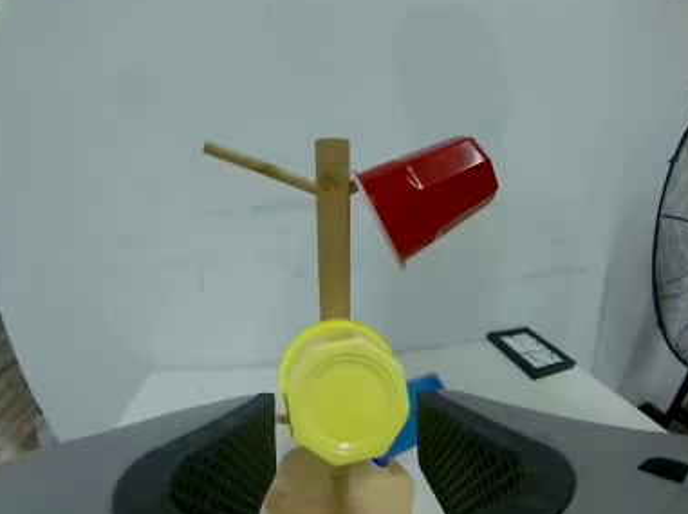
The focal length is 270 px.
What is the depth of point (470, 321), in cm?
52.7
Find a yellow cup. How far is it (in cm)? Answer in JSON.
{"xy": [340, 377], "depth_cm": 9.4}
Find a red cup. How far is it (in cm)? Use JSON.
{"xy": [419, 193], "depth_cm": 14.7}
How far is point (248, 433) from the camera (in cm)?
7.2
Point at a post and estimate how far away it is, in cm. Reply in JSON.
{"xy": [331, 152], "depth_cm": 15.1}
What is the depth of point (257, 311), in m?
0.451
